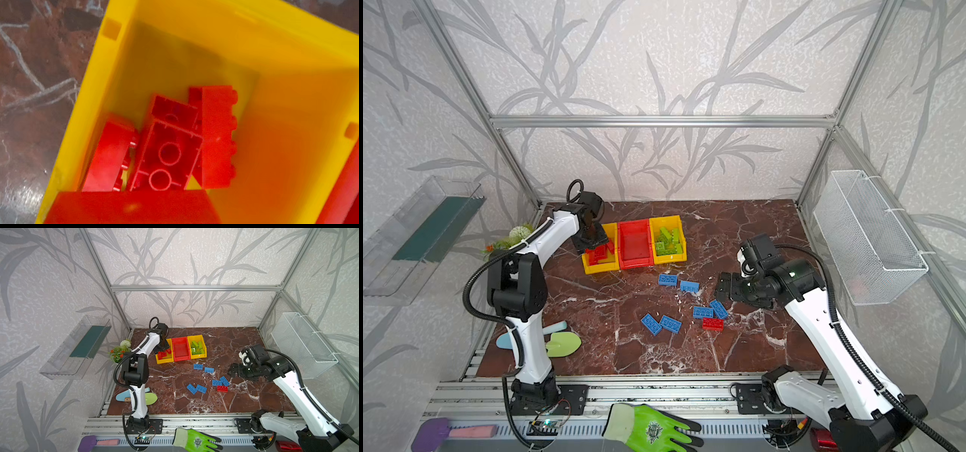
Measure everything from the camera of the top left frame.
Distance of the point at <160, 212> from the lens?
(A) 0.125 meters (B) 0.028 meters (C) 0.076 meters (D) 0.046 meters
C

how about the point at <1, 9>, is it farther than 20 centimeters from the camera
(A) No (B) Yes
A

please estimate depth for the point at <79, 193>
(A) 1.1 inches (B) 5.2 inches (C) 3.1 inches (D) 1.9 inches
C

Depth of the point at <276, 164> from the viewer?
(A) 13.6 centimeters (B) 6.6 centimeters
A

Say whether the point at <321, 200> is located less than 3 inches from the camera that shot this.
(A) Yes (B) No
B

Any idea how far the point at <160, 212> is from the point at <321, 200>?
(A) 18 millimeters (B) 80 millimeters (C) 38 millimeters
B

